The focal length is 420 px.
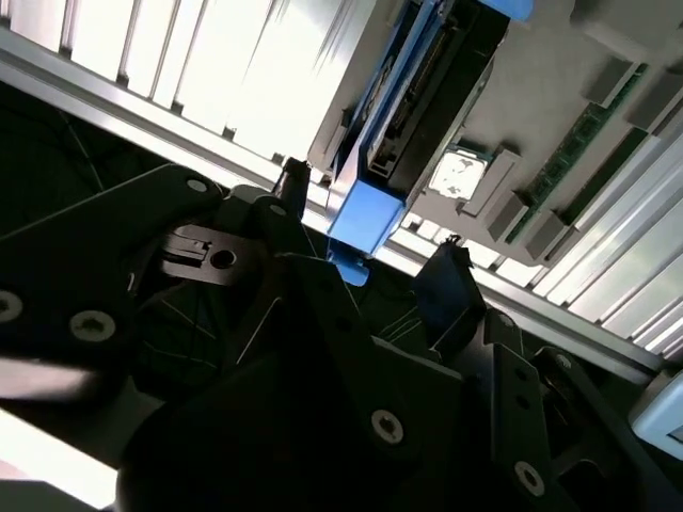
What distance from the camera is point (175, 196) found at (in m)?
0.094

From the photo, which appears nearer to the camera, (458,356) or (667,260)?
(458,356)

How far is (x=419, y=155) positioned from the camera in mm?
152

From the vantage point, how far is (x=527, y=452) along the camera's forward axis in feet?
0.239

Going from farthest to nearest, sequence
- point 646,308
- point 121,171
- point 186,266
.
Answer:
1. point 121,171
2. point 646,308
3. point 186,266

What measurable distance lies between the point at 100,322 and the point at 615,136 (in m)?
0.329

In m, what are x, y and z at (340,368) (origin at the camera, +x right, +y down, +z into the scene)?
(0.000, 0.019, 0.070)

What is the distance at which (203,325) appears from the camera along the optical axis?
1.442 meters

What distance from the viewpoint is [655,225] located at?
327 millimetres

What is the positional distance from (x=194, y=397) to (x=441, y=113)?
12.1 cm

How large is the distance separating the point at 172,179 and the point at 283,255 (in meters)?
0.032

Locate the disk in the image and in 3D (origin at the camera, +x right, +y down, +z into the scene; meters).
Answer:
(427, 96), at (0.029, -0.053, 0.141)

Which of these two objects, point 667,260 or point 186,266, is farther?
point 667,260

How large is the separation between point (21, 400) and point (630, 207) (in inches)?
14.89

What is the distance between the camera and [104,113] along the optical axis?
0.299m

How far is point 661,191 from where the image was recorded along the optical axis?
0.313 meters

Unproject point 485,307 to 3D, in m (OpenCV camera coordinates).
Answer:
(0.042, 0.016, 0.122)

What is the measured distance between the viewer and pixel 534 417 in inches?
3.23
